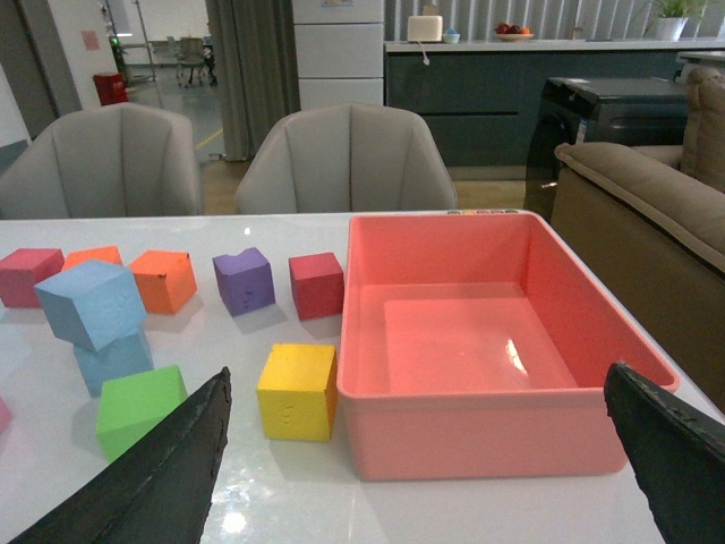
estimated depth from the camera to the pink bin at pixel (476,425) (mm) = 333
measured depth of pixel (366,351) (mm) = 518
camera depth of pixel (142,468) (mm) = 71
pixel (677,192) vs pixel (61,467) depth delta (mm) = 803
